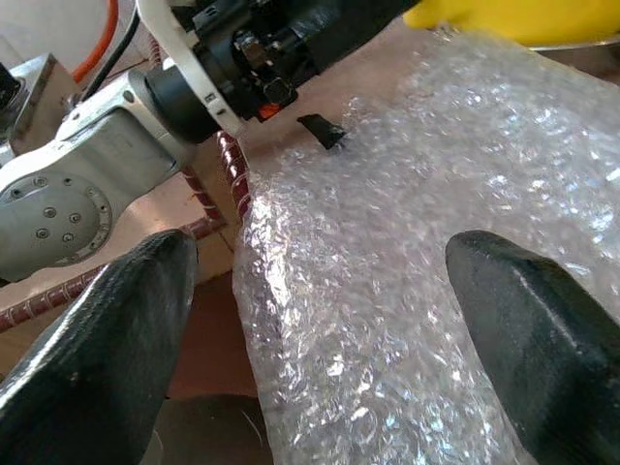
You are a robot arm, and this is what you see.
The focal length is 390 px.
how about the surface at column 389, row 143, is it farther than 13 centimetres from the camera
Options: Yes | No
Yes
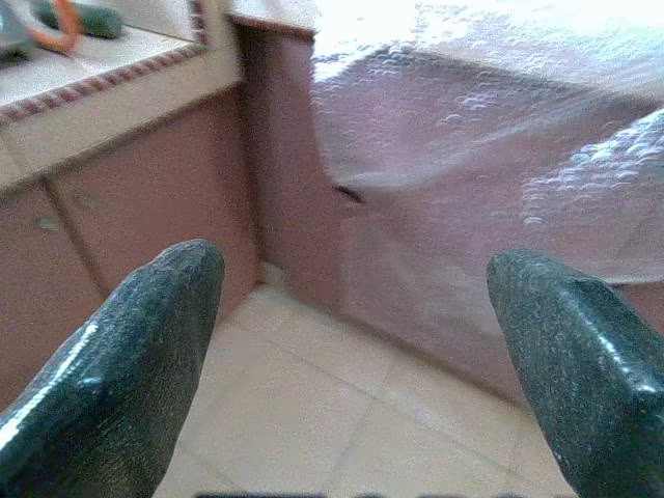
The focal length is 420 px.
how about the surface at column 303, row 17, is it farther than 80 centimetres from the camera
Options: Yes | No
No
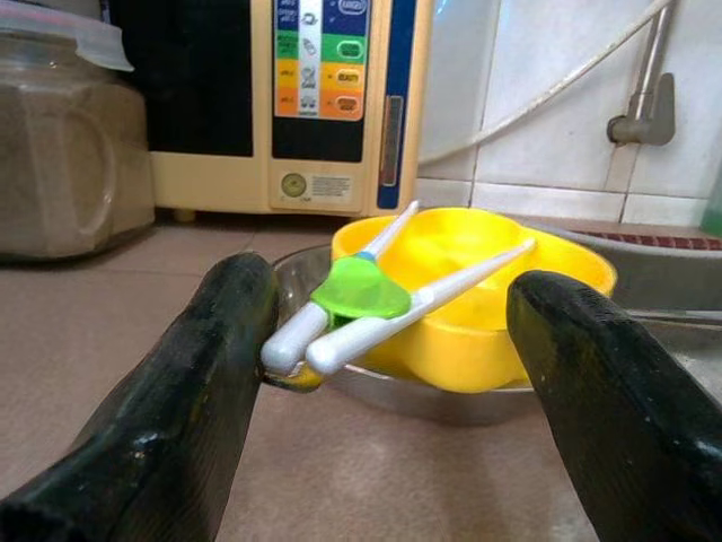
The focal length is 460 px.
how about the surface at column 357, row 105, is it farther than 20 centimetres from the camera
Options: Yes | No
Yes
